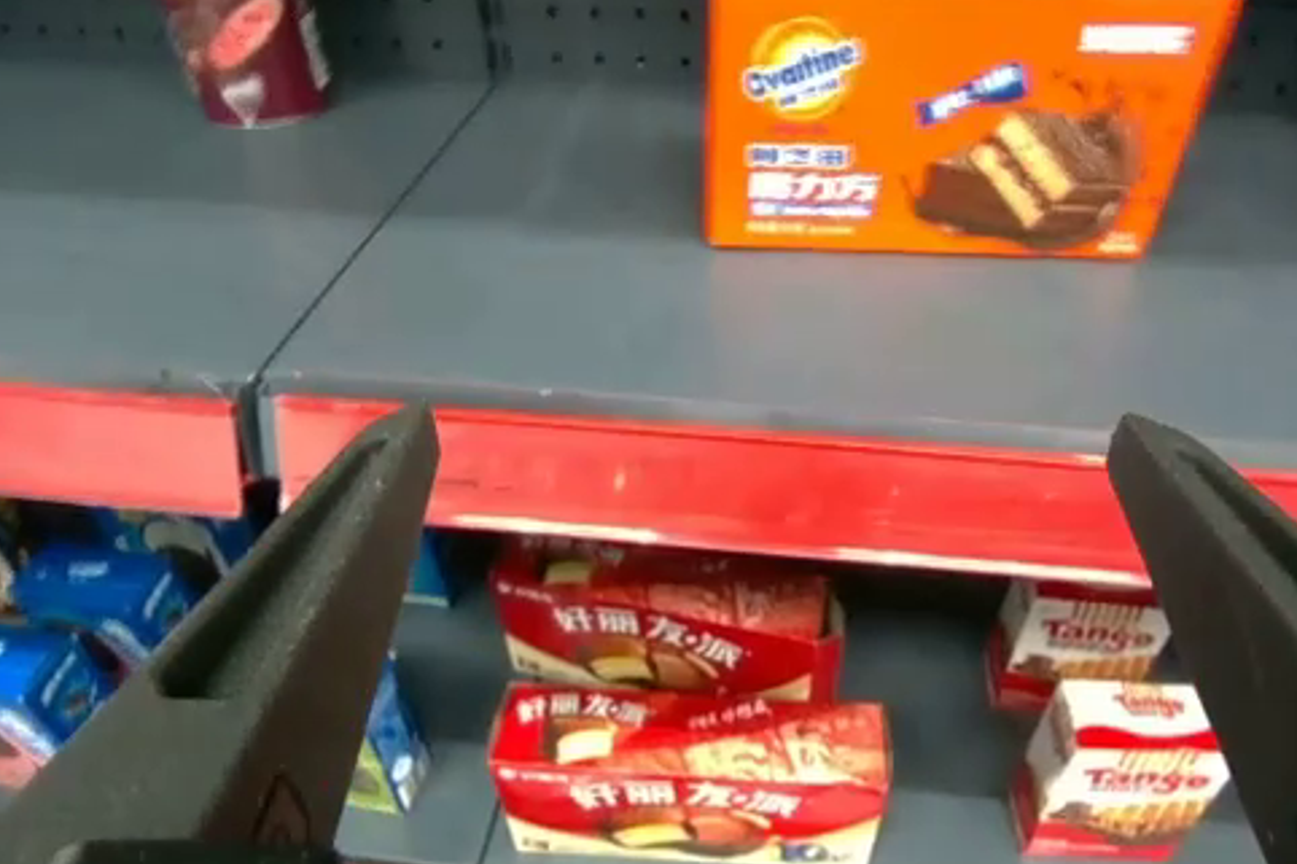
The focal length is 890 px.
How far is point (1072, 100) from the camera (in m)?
0.32
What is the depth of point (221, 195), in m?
0.42
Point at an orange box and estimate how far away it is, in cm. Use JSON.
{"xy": [972, 114], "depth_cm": 32.5}
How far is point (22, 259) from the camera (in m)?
0.38
